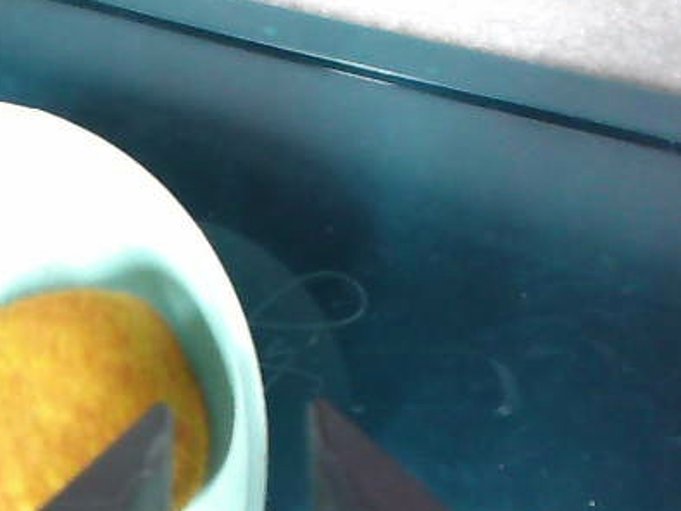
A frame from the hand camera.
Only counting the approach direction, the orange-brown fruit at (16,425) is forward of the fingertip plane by 11 millimetres.
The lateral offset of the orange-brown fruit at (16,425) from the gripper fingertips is 39 millimetres left.
